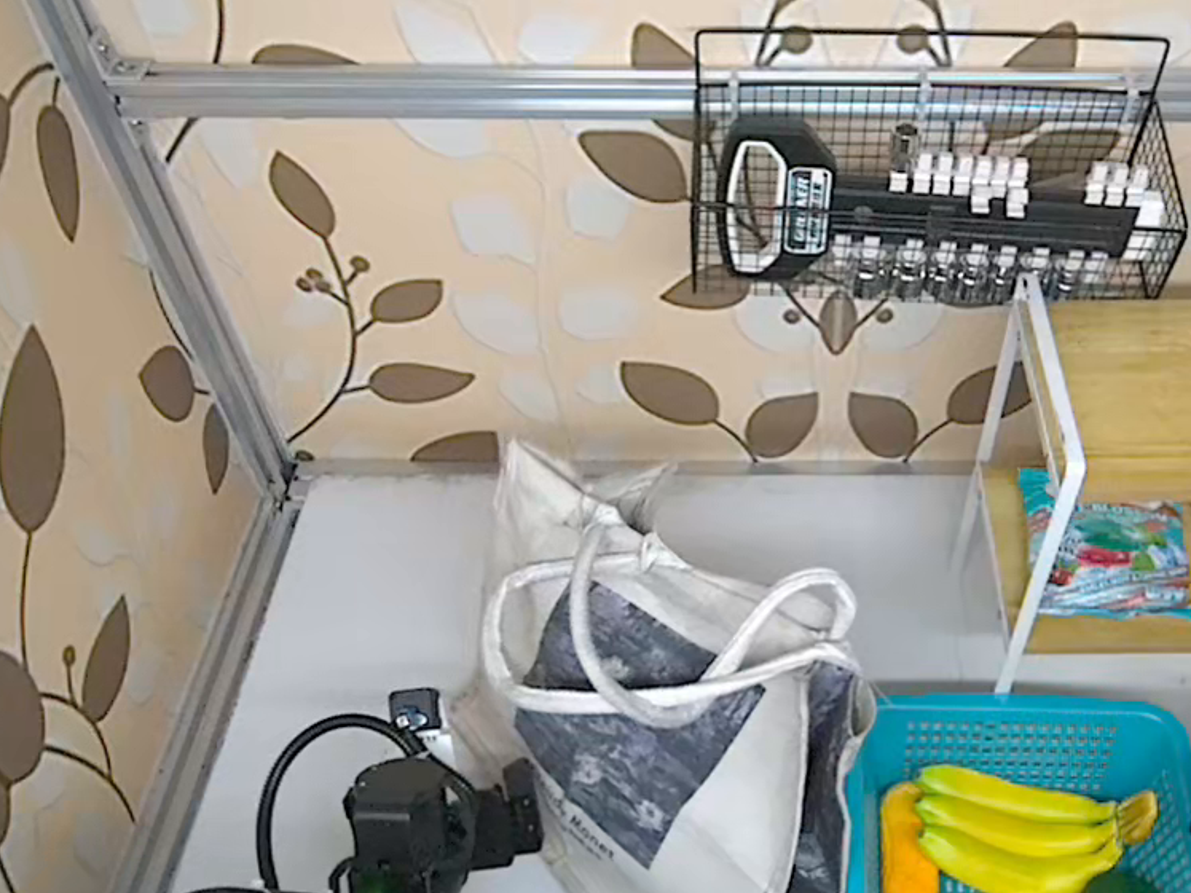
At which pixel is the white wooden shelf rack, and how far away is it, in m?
(1147, 396), 0.818 m
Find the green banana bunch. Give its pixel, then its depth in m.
(992, 834), 0.916 m
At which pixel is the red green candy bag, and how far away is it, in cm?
(1120, 560), 90.4 cm
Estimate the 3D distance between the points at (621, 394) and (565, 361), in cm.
6.6
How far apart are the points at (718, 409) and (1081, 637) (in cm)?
49.1
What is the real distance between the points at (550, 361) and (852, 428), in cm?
31.8
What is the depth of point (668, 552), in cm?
82.3
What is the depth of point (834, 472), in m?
1.263
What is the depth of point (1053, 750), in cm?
94.4
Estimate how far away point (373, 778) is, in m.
0.755
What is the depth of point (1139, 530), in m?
0.926
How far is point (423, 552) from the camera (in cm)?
91.5
